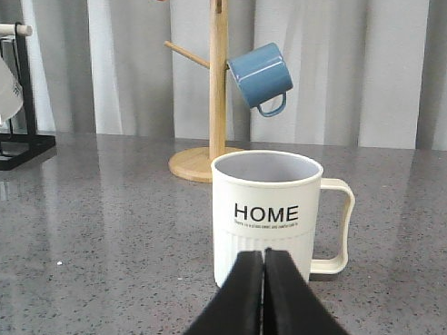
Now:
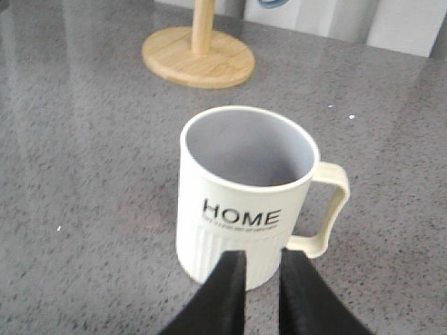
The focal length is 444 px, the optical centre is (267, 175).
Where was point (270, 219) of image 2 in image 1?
[290, 214]
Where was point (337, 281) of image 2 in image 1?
[364, 293]
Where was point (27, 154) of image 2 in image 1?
[81, 233]
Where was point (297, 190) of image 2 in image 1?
[310, 186]
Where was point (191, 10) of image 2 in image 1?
[206, 137]
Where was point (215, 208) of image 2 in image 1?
[244, 210]
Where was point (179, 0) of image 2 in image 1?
[195, 134]
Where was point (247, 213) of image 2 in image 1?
[271, 209]
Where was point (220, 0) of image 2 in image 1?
[229, 130]
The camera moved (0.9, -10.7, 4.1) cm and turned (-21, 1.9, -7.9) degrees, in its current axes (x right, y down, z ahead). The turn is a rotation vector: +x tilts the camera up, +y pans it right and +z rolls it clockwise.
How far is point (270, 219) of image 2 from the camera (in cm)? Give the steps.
In image 1: (290, 214)
Lens distortion: small
Without the rotation = (290, 214) rotated by (21, -1.9, 7.9) degrees = (281, 50)
Disparity in y = 50 − 219 = -169 px
Pixels from centre = 50 − 175 = -125 px
Depth = (focal length × move down − pixels from centre × move ahead) ÷ disparity = (444 × (-10.7) − (-125) × 4.1) ÷ (-169) = (-4750.8 − (-512.5)) ÷ (-169) = -4238.3 ÷ (-169) = 25.1 cm
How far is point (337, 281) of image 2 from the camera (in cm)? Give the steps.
In image 1: (364, 293)
Lens distortion: small
Without the rotation = (364, 293) rotated by (21, -1.9, 7.9) degrees = (340, 138)
Disparity in y = 138 − 281 = -143 px
Pixels from centre = 138 − 175 = -37 px
Depth = (focal length × move down − pixels from centre × move ahead) ÷ disparity = (444 × (-10.7) − (-37) × 4.1) ÷ (-143) = (-4750.8 − (-151.7)) ÷ (-143) = -4599.1 ÷ (-143) = 32.2 cm
